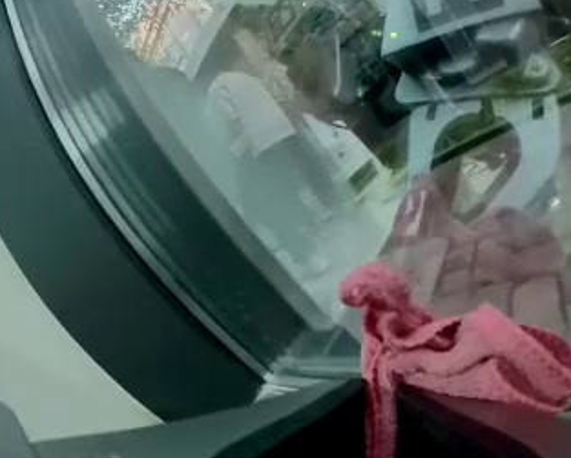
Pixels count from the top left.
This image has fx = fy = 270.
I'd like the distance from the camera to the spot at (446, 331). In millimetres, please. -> 85 mm
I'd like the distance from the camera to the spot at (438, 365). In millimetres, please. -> 81 mm
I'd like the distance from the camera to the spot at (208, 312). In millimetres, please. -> 295 mm
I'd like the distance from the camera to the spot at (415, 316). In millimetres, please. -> 95 mm
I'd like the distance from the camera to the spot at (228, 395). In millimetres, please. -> 274 mm
